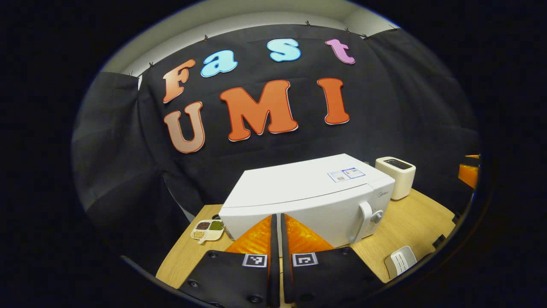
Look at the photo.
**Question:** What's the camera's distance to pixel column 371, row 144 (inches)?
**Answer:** 28.0 inches

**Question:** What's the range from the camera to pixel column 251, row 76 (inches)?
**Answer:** 24.1 inches

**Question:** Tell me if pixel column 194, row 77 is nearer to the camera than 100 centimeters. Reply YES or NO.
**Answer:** YES

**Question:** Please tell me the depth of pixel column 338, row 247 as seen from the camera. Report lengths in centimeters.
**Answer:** 28.3 centimeters

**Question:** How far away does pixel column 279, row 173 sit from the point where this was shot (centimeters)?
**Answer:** 42.5 centimeters

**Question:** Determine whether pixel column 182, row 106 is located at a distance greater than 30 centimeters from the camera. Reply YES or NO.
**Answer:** YES

